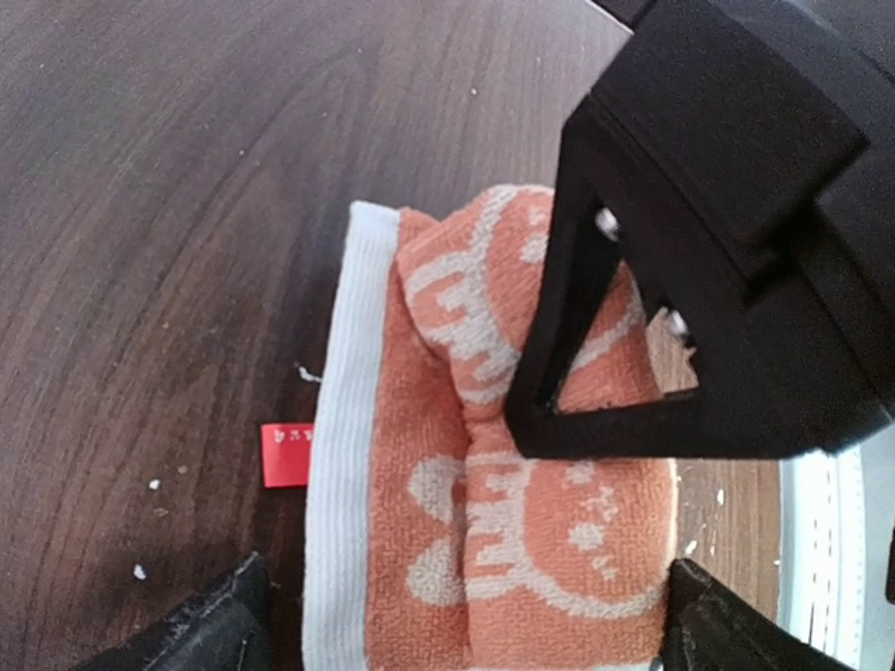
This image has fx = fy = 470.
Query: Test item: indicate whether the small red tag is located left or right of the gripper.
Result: Left.
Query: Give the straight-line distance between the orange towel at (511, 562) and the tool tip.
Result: Looks like 12 mm.
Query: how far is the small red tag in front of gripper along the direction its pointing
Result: 28 mm or so.
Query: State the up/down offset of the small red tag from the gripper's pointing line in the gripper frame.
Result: Around 21 mm up, I think.
